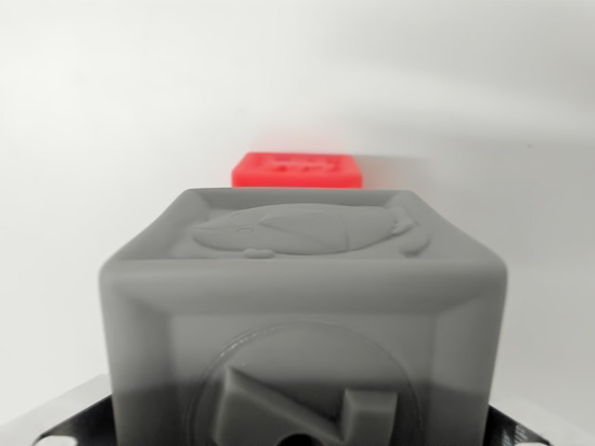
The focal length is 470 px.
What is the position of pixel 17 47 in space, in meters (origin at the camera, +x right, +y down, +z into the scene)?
(-0.136, -0.084, 0.225)

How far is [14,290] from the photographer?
0.259 m

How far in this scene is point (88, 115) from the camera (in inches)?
9.18

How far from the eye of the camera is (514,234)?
0.815 feet

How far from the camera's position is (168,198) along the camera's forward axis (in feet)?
0.802

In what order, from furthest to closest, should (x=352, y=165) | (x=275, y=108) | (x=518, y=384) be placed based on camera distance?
(x=518, y=384), (x=275, y=108), (x=352, y=165)

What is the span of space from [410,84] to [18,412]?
290mm

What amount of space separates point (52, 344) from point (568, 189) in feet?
0.956

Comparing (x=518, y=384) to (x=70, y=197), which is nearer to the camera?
(x=70, y=197)

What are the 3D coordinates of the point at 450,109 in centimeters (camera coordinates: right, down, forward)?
(7.1, -5.6, 23.1)

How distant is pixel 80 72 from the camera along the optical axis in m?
0.228

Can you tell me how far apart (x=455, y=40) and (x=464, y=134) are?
44 millimetres

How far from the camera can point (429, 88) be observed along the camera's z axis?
22.8 centimetres

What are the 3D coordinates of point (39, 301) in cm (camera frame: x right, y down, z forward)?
(-14.6, 4.2, 26.1)

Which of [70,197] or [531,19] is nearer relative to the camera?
[531,19]

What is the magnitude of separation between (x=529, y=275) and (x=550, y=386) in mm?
72

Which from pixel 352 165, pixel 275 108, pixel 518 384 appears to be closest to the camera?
pixel 352 165

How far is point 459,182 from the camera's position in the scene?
0.791ft

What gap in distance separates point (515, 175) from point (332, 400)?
0.203m

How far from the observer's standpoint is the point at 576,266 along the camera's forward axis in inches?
9.96

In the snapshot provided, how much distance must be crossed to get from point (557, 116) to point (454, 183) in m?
0.058

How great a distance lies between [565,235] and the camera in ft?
0.815
